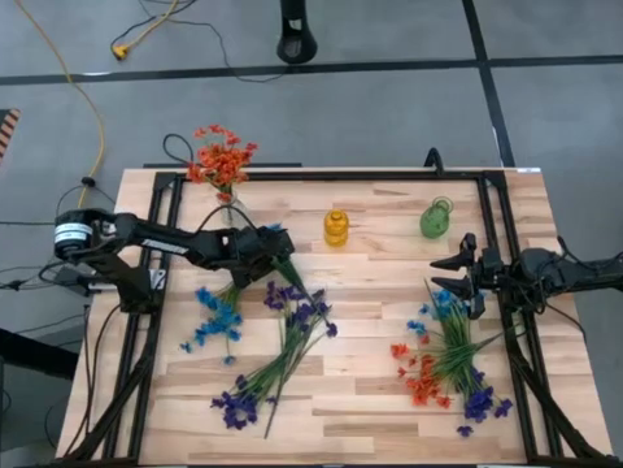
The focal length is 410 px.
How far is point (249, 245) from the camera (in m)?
0.87
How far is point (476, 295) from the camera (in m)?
0.81
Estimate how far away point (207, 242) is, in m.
0.83
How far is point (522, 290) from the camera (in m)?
0.85
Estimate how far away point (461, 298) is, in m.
0.86
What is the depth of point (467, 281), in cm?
83.1
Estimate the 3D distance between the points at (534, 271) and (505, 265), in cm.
8.9
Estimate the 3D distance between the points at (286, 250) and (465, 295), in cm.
40.3
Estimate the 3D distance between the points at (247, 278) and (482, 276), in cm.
54.0
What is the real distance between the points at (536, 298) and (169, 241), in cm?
77.1
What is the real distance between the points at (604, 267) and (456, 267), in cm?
30.1
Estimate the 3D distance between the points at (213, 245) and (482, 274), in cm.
54.9
